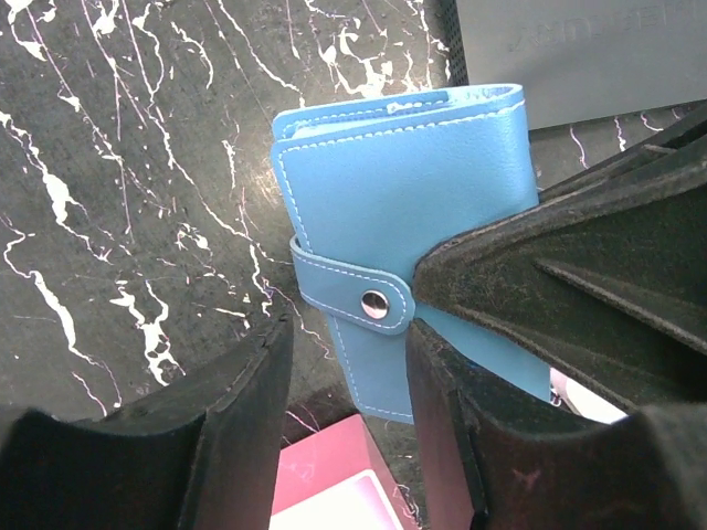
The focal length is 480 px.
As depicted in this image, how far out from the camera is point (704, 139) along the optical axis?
0.301 feet

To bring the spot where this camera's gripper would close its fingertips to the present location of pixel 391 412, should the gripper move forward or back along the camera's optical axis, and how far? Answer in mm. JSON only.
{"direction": "forward", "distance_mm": 24}

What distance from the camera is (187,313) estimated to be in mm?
284

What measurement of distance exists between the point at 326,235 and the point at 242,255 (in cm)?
14.6

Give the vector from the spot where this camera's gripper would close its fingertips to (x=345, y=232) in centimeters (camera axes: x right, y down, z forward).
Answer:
(-0.1, -2.9, -0.5)

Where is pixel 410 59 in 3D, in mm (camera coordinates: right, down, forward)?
(33, -120, 279)

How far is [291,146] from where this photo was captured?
14.1 cm

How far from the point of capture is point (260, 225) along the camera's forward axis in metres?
0.282

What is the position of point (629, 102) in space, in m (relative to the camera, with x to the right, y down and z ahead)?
(0.155, -0.091, 0.266)

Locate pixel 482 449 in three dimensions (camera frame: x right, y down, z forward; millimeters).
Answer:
(18, 25, 65)

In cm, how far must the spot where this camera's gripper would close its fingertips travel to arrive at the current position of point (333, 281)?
1.5

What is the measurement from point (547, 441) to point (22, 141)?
314 millimetres

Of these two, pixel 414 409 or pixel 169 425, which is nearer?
pixel 169 425

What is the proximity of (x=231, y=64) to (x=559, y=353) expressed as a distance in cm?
23.7

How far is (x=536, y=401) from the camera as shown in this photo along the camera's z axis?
0.271 ft

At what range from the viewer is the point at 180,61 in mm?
269

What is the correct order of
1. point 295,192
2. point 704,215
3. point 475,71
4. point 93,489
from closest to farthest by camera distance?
point 93,489, point 704,215, point 295,192, point 475,71

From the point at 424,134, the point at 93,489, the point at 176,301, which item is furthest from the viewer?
the point at 176,301

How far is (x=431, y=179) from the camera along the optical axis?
0.404 ft

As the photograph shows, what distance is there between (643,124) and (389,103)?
0.237 meters

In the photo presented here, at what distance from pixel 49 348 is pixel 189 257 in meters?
0.099

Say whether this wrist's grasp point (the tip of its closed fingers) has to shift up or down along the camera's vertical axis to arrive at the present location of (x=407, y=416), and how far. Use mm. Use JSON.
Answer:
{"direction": "down", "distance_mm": 35}

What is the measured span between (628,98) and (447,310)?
0.693 ft

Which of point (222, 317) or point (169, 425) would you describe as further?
point (222, 317)

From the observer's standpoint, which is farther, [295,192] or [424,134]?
[295,192]

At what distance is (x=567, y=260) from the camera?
11.3 centimetres

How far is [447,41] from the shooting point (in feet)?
0.916
